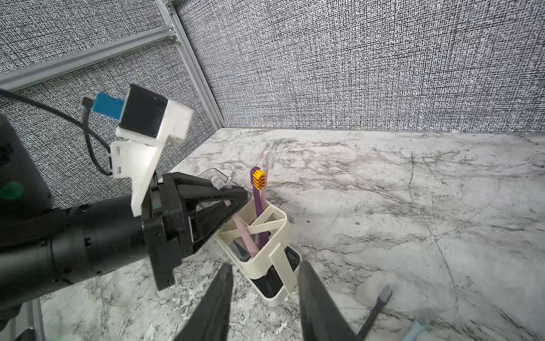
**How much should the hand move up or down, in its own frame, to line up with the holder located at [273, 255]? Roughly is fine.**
down: 102 mm

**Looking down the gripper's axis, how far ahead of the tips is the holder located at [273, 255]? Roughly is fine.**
96 mm

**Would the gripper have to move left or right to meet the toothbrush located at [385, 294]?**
right

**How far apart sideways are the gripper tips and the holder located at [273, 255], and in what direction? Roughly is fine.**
right: 8 mm

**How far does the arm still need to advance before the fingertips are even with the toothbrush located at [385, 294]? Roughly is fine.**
93 mm

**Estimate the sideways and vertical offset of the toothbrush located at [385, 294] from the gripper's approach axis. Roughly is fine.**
right: 157 mm / down: 167 mm

